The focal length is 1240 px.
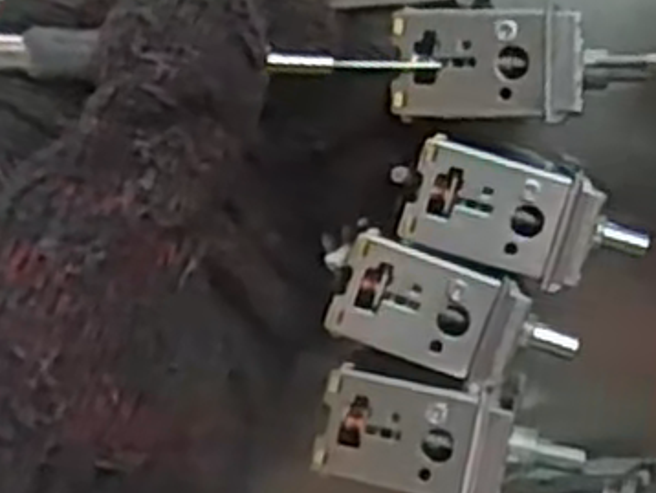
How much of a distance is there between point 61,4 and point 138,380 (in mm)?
72

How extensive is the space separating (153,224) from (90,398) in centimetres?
3.3

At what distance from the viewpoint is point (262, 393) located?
0.890 ft

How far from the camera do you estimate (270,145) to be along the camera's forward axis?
0.261 m

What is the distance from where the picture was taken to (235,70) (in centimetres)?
22.5

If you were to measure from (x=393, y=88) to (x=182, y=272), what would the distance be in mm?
58

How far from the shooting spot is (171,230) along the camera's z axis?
0.226 meters

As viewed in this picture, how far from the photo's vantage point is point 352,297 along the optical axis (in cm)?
25.5

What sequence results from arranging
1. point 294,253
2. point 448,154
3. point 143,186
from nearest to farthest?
point 143,186
point 448,154
point 294,253

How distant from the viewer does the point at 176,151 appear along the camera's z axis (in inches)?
8.91

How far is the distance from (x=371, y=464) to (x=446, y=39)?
0.286 ft

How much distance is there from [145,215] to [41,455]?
48 millimetres

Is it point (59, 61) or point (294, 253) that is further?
point (294, 253)

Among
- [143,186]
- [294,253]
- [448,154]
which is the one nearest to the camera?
[143,186]

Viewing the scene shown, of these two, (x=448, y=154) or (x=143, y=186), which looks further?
(x=448, y=154)

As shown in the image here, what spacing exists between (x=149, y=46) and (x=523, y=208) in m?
0.081

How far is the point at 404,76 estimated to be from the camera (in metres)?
0.250

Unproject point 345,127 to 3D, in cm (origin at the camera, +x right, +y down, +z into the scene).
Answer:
(0.4, -2.5, 25.8)

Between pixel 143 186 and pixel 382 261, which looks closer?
pixel 143 186

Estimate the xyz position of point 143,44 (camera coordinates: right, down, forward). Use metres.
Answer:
(-0.033, -0.036, 0.222)

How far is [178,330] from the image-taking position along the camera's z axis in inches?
9.11

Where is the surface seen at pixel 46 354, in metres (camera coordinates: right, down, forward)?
(-0.049, 0.019, 0.225)

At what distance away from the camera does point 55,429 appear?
9.02 inches
